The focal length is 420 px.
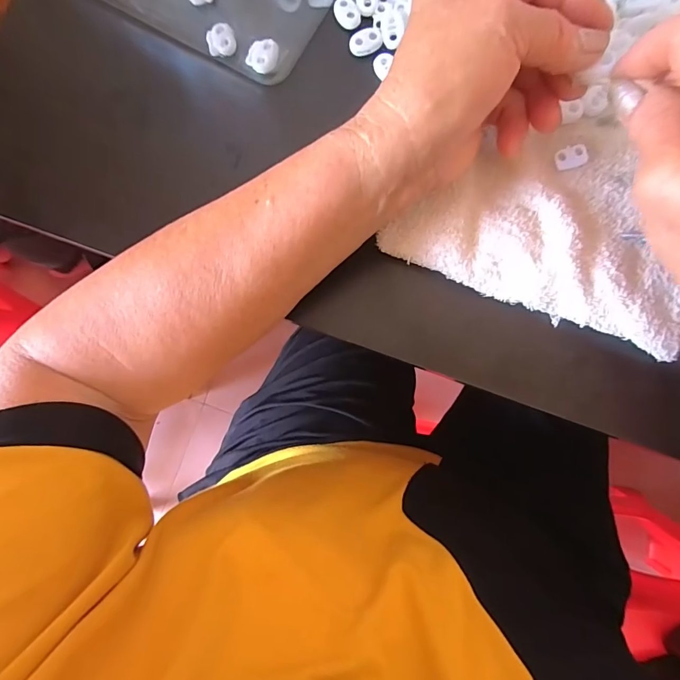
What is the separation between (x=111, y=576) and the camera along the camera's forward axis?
18.7 centimetres

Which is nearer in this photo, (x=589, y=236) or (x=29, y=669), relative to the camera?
(x=29, y=669)

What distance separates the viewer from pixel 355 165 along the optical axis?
197mm

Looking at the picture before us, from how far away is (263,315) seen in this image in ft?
0.773

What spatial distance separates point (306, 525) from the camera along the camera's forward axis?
23.3 cm

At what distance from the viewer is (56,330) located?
22.0 centimetres

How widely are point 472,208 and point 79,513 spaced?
10.28 inches

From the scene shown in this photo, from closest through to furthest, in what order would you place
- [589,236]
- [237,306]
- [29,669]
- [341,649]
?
[29,669]
[341,649]
[237,306]
[589,236]

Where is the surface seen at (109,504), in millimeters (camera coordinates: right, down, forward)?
(-114, 81, 208)

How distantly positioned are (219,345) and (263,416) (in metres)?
0.221

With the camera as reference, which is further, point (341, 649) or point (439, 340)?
point (439, 340)

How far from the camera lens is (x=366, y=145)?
0.194 meters

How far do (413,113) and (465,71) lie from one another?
0.026 m

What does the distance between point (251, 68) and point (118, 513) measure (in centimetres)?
28.6

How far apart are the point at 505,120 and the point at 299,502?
253 millimetres

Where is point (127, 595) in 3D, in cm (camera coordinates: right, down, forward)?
(-9.2, 11.0, 18.1)

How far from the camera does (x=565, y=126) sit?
259 millimetres

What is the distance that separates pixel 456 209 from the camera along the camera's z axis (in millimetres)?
247

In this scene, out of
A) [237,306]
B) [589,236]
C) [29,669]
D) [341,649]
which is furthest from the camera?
[589,236]

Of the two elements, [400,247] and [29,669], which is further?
[400,247]

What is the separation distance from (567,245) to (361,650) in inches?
8.98

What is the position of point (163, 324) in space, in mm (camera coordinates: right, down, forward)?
(-92, -8, 218)

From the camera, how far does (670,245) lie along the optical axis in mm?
178
